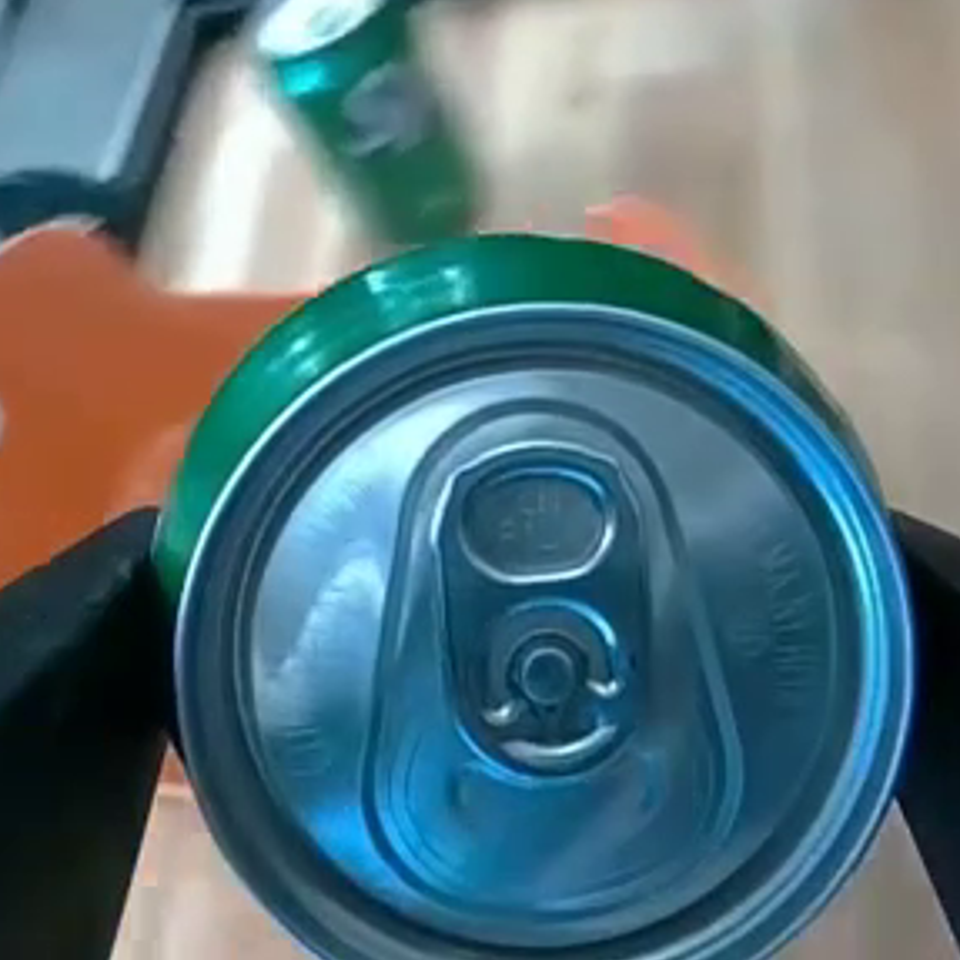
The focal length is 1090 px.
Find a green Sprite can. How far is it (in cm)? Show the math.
Location: (526, 553)
Endpoints: (178, 600), (904, 600)
Span in pixels = 904 - 178 = 726 px
Actual span ≈ 5.4 cm
Distance from the camera = focal length · actual span / span in pixels = 1090 · 5.4 / 726 = 8.1 cm
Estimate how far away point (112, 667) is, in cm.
8.2
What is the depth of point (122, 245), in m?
0.564
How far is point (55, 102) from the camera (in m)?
2.333
